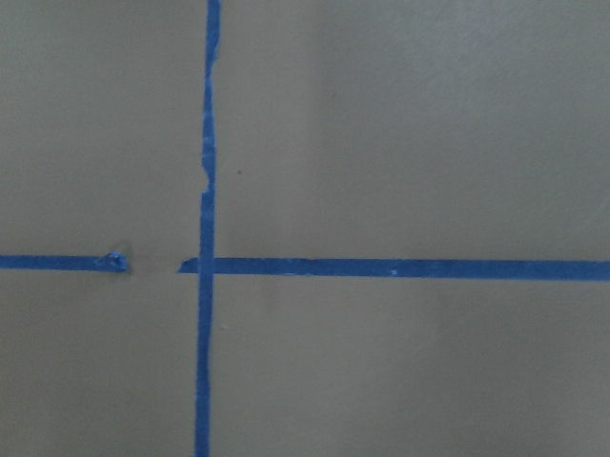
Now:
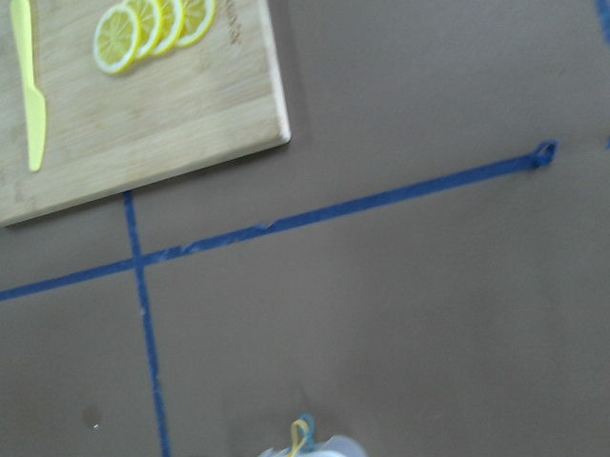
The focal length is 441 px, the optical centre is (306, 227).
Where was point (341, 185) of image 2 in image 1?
out of view
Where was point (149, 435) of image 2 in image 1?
out of view
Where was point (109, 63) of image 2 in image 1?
out of view
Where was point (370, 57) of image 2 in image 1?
[15, 115]
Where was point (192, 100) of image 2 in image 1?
out of view
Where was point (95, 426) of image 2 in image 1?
out of view
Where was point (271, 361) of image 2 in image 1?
out of view
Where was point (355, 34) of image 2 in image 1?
[9, 87]
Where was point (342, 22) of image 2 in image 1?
[3, 71]
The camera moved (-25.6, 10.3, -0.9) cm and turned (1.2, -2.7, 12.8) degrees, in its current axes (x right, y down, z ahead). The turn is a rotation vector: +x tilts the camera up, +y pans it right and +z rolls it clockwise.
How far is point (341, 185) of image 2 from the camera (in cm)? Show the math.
In image 1: out of view, so can't triangulate
Estimated depth ≈ 34.2 cm
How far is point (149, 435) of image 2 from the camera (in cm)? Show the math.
In image 1: out of view, so can't triangulate
Estimated depth ≈ 38.9 cm
